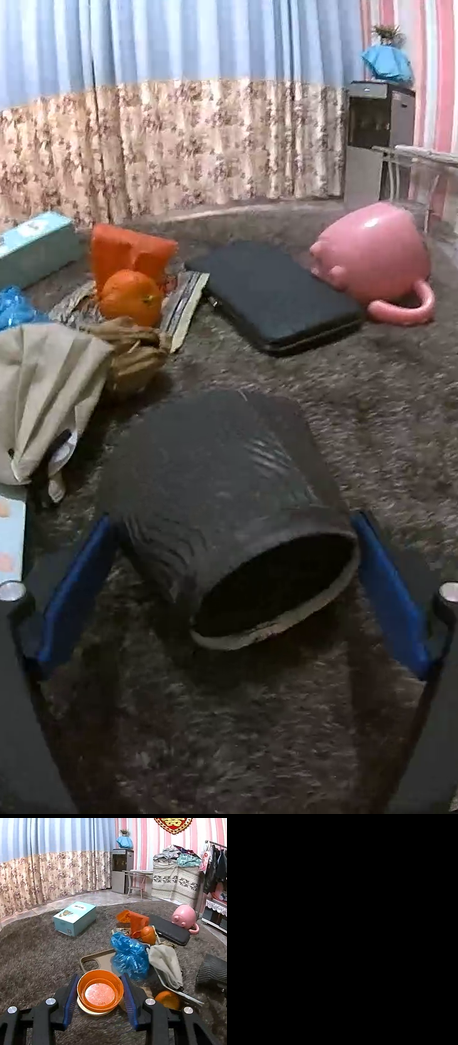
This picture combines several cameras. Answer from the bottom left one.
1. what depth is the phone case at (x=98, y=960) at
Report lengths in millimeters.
Around 267 millimeters.
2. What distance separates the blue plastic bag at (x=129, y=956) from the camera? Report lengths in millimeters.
The camera is 227 millimeters from the blue plastic bag at (x=129, y=956).
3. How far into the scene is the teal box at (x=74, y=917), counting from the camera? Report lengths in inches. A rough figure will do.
Roughly 13 inches.
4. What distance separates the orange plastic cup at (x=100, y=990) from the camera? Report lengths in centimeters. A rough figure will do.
11 centimeters from the camera.
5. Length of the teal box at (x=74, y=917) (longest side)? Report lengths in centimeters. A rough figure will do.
around 13 centimeters
